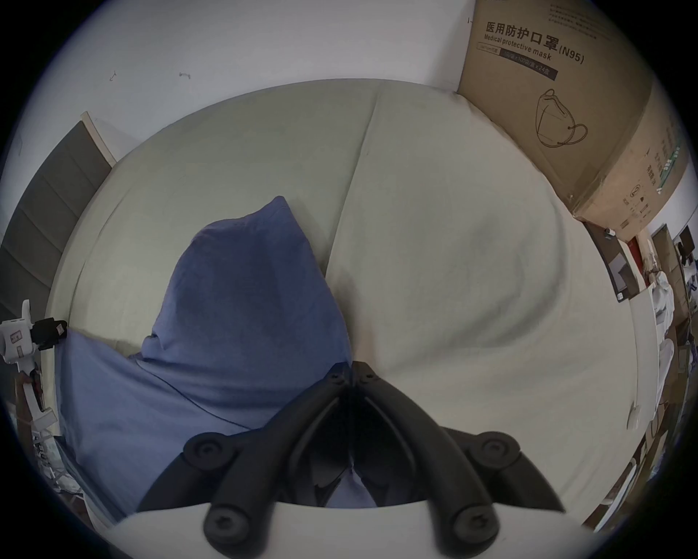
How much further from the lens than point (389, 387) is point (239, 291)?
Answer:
Estimated 5.6 cm.
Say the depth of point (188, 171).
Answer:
I'd say 22.4 cm.
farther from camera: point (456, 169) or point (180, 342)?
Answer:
Point (456, 169) is further.
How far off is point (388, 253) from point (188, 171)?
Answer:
Straight line: 31.8 cm.
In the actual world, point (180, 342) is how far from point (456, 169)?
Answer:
Estimated: 32.6 cm.
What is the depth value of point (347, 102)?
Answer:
That's 30.3 cm.
